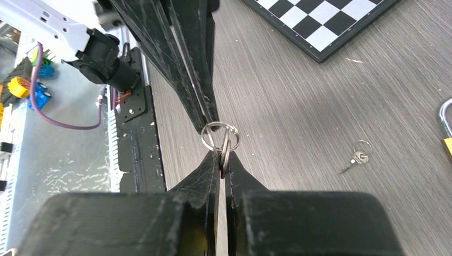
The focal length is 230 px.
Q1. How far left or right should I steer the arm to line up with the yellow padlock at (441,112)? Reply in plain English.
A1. Just about 26.7 centimeters to the right.

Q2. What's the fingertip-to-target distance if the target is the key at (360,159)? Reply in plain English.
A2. 24.3 centimeters from the fingertips.

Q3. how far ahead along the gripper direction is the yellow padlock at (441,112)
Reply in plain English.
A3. The yellow padlock at (441,112) is 11.4 centimeters ahead.

